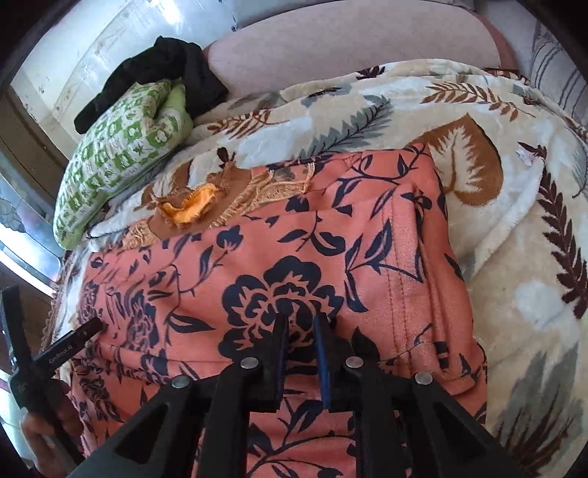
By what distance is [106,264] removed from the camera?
0.240 meters

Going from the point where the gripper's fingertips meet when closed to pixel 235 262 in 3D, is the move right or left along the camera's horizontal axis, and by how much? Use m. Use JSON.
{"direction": "left", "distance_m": 0.045}

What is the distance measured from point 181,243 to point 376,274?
0.547 feet

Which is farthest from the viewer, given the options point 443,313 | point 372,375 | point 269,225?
point 269,225

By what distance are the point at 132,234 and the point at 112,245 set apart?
110 mm

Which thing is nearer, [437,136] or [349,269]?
[349,269]

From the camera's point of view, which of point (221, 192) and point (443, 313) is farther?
point (221, 192)

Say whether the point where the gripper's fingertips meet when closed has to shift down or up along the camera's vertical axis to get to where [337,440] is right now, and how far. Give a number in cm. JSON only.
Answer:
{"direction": "down", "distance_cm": 5.6}

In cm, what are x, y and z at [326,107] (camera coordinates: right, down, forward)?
(4.0, -21.5, 26.6)

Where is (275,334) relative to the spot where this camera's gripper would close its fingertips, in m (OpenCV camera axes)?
(-0.012, -0.002, -0.030)

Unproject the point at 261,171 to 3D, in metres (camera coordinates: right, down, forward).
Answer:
(-0.039, -0.093, 0.226)

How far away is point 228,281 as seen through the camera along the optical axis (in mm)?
148

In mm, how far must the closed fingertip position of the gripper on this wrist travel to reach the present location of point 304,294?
16

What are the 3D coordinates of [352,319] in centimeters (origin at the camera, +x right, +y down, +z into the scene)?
(2.8, 3.1, 11.1)

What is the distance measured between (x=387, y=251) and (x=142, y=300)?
197 millimetres

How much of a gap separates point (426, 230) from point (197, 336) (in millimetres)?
152

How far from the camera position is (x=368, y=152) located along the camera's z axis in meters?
0.168

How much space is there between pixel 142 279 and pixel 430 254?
237 mm

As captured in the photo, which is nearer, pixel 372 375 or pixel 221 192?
pixel 372 375

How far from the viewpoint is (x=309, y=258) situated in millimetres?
140

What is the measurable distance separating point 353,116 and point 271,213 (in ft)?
0.577

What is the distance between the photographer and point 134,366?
0.129 m

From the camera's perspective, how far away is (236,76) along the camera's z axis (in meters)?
0.317

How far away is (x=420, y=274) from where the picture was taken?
0.322 feet

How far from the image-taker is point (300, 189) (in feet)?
0.648

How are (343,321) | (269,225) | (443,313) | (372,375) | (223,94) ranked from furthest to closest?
(223,94)
(269,225)
(343,321)
(443,313)
(372,375)

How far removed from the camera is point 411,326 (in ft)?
0.299
